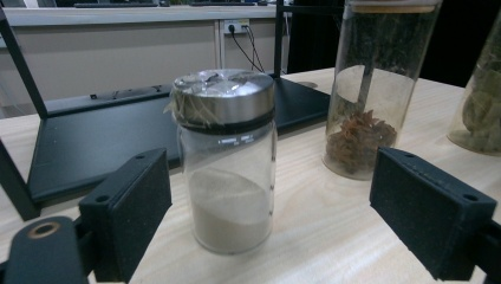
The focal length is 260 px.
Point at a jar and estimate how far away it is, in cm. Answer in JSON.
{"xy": [223, 103], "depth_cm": 11.7}
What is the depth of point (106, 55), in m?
1.35
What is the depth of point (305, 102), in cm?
38.9
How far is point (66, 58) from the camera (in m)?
1.28
